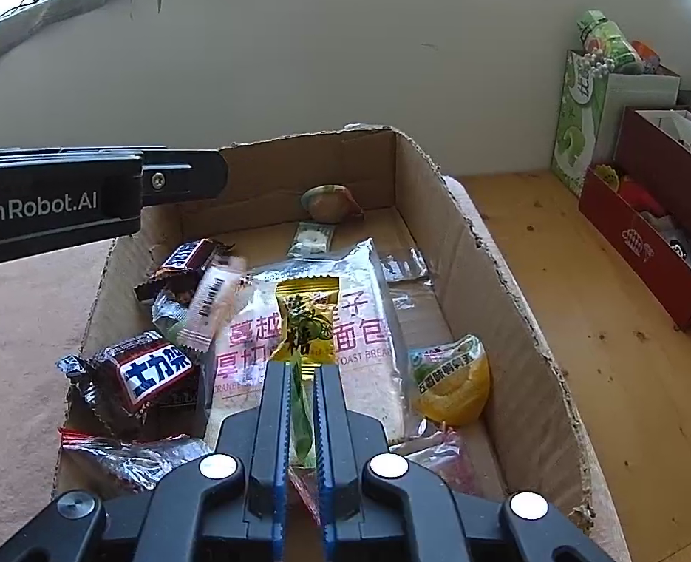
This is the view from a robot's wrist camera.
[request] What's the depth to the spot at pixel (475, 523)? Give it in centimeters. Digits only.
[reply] 6.9
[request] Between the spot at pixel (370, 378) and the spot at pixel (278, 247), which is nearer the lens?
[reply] spot at pixel (370, 378)
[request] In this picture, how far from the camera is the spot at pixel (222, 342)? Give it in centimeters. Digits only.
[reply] 19.4
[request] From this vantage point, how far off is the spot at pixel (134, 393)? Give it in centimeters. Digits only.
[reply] 15.3
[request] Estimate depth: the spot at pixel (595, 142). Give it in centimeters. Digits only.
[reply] 65.2
